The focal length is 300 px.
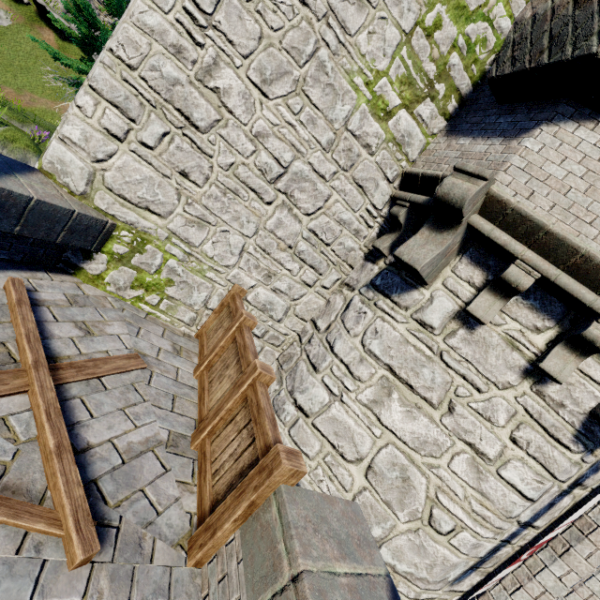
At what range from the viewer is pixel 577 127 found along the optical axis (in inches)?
137

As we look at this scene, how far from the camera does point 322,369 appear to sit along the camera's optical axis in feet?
16.1

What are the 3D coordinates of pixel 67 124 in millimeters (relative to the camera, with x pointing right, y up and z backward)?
(-2906, 2193, -3742)

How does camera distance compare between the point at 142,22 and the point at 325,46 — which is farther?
the point at 325,46

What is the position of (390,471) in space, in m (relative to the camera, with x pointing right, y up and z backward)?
(1.32, -2.50, -4.38)

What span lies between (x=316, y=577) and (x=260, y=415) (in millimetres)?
1239

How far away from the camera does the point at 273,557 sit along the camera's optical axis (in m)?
1.99

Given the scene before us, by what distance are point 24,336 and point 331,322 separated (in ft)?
13.2

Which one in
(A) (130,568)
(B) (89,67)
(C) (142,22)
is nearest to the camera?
(A) (130,568)

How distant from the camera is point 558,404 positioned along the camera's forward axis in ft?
12.5

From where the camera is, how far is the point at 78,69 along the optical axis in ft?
42.9

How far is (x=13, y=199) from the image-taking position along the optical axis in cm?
312

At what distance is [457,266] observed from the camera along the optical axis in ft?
13.9

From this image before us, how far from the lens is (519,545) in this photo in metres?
4.82

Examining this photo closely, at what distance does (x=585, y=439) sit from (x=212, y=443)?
463 centimetres

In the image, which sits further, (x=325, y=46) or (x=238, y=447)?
(x=325, y=46)

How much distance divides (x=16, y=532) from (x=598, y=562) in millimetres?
6932

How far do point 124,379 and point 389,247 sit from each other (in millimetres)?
4255

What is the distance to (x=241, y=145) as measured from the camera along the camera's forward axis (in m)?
4.24

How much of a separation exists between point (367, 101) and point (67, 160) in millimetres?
4191

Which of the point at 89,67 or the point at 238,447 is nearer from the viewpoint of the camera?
the point at 238,447

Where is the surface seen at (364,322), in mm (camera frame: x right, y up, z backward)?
(1019, -350, -4762)

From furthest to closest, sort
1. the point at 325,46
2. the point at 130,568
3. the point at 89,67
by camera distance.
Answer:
the point at 89,67 > the point at 325,46 > the point at 130,568
